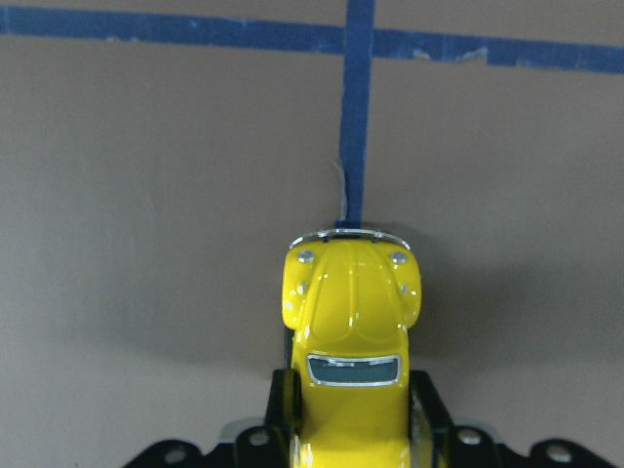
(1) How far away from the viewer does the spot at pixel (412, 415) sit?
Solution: 13.9 cm
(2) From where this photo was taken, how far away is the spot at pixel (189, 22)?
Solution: 15.9 cm
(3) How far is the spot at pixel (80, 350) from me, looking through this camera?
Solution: 17.4 cm
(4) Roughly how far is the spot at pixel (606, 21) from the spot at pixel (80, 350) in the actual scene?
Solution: 23.1 cm
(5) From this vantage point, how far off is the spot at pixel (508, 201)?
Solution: 17.1 cm
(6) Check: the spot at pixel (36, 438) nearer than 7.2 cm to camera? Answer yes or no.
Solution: No
